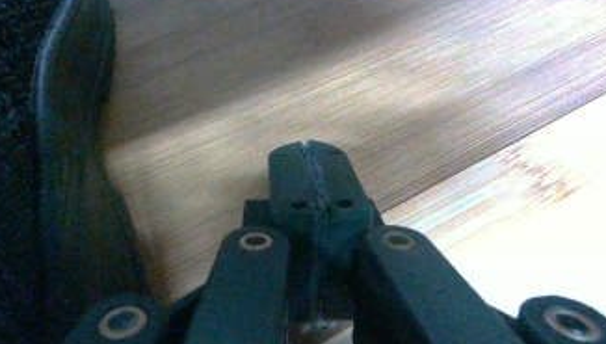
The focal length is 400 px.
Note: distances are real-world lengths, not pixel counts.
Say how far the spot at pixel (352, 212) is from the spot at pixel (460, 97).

8.2 cm

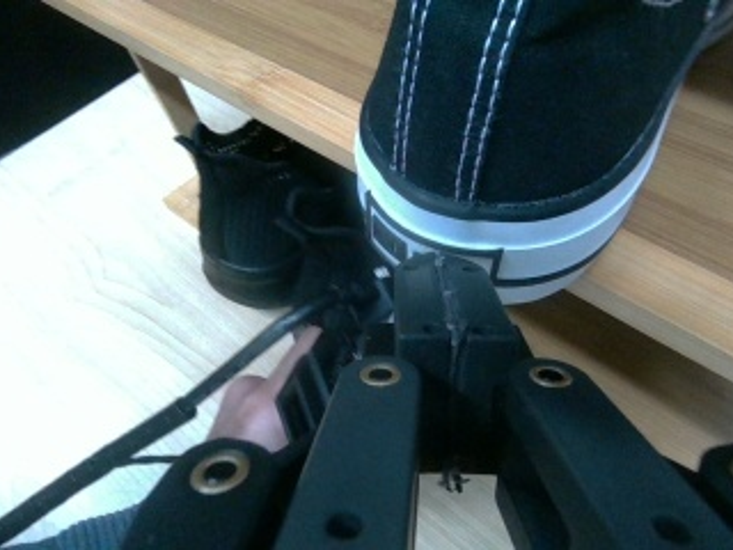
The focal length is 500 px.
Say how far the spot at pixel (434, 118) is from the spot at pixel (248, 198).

18.8 cm

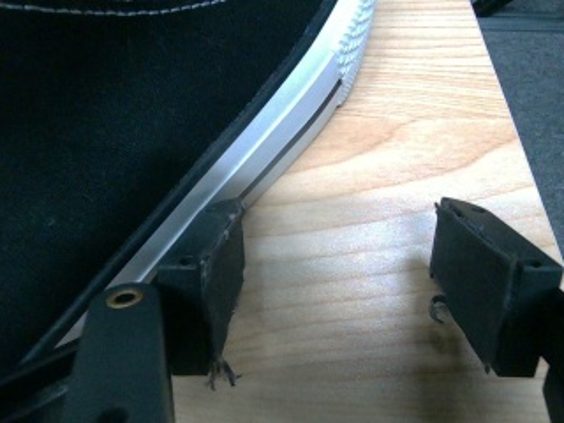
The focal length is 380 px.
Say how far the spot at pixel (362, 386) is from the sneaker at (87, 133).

8.5 cm

